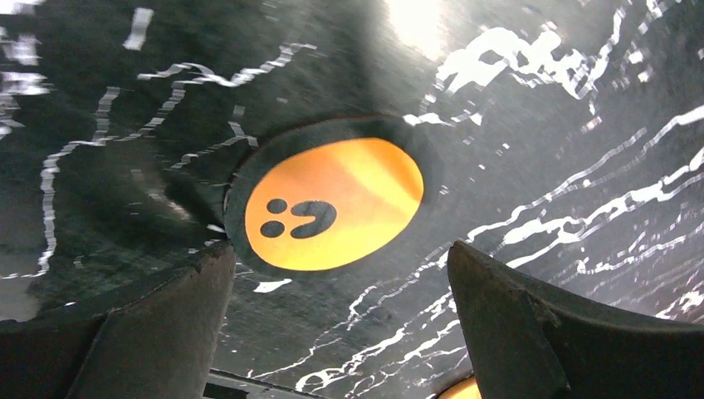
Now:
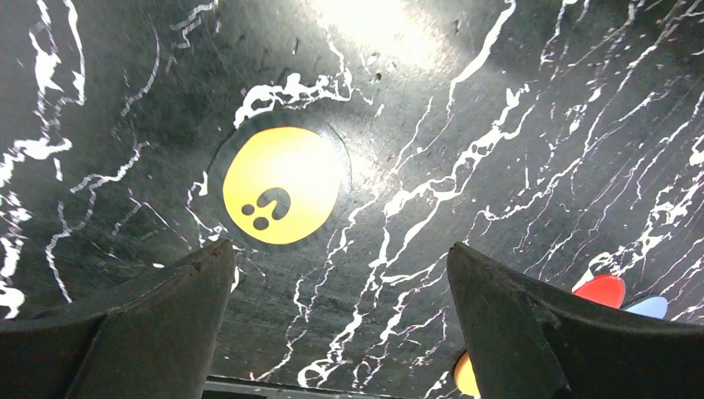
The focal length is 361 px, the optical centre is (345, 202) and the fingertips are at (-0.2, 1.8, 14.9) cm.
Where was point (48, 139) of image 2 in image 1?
out of view
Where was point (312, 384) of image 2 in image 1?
[308, 389]
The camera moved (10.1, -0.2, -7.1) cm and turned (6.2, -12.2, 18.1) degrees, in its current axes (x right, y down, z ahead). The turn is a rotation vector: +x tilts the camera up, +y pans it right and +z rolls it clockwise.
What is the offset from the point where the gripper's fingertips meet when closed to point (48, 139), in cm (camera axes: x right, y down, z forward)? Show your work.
Match in image 1: out of view, so can't triangulate
Depth by eye ~ 17.0 cm
Right of the camera ~ -14.2 cm
Down from the camera ~ -3.1 cm
Offset = (right, down, depth) - fingertips = (-14.2, -3.1, 17.0) - (-0.2, 1.8, 14.9) = (-14.0, -4.9, 2.1) cm
Between the fingers? no
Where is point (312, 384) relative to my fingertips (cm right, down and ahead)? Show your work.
Match in image 1: (308, 389)
Lens distortion: small
With the camera's turn undone = (308, 389) rotated by (-6.2, 12.2, -18.1) degrees = (456, 435)
Shift in x = 456 - 312 = 144 px
Pixels from centre = 456 - 345 = 111 px
Depth = (focal length * move right - pixels from centre * move ahead) / shift = (361 * 10.1 - 111 * (-7.1)) / 144 = (3646.1 - (-788.1)) / 144 = 4434.2 / 144 = 30.8 cm
Right of the camera = (x - centre x) * depth / focal length = (312 - 345) * 30.8 / 361 = -2.8 cm
Down from the camera = (y - centre y) * depth / focal length = (384 - 202) * 30.8 / 361 = 15.5 cm
Offset = (right, down, depth) - fingertips = (-2.8, 15.5, 30.8) - (-0.2, 1.8, 14.9) = (-2.6, 13.7, 15.9) cm
Between the fingers? no
